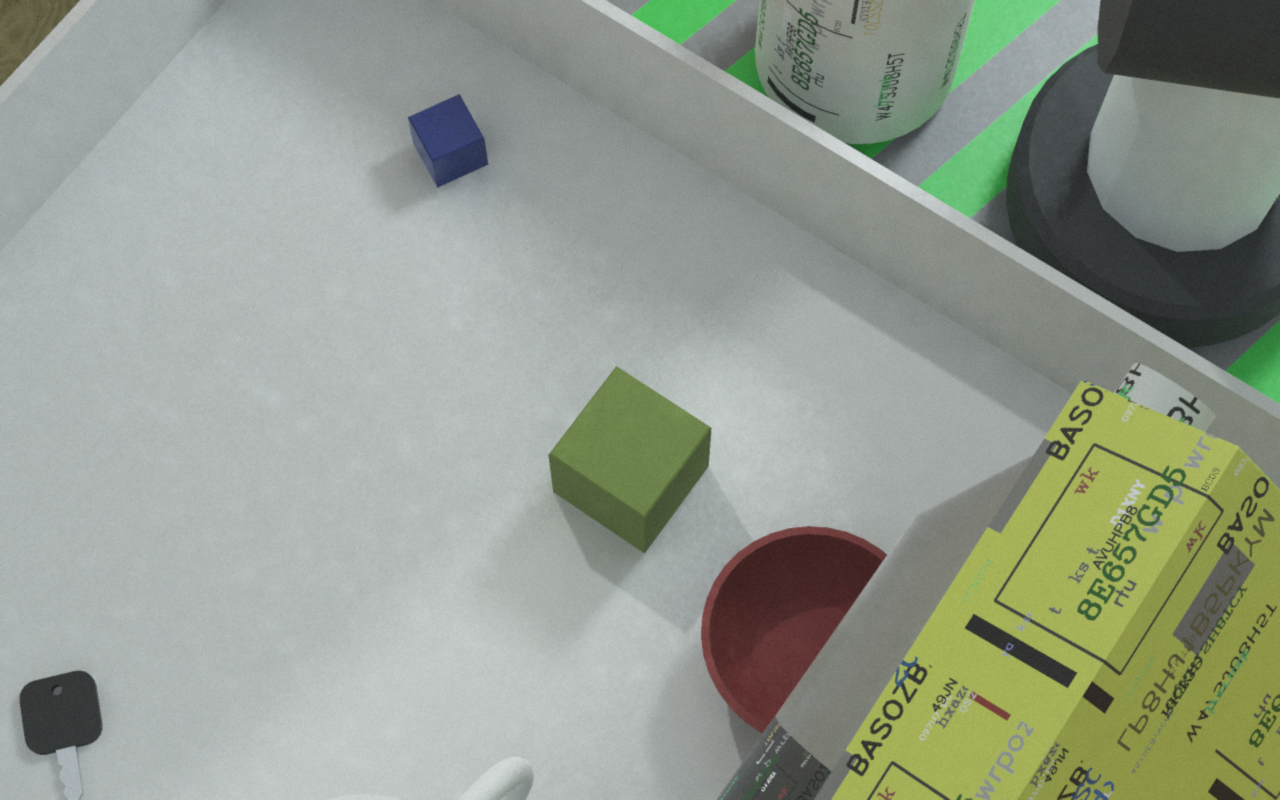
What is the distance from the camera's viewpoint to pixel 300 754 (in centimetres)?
75.7

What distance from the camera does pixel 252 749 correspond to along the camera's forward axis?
0.76 m

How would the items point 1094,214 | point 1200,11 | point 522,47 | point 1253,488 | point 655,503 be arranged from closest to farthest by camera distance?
point 1253,488
point 1200,11
point 655,503
point 1094,214
point 522,47

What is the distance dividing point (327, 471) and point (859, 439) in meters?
0.20

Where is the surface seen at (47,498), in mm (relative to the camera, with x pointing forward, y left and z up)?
(794, 225, -37)

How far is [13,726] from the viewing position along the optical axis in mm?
762

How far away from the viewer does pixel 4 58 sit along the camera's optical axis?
1.01 meters

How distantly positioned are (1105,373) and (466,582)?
0.25 meters

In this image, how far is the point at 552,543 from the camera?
787 millimetres

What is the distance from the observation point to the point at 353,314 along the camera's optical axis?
2.697 feet

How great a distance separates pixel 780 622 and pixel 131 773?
0.24m

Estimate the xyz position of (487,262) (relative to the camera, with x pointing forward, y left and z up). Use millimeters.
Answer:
(830, 60, 55)

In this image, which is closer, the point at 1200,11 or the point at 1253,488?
the point at 1253,488

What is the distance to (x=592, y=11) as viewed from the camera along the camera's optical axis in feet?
2.60

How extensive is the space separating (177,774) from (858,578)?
0.26m

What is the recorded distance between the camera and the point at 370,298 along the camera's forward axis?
825 mm

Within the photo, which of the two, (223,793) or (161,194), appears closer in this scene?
(223,793)
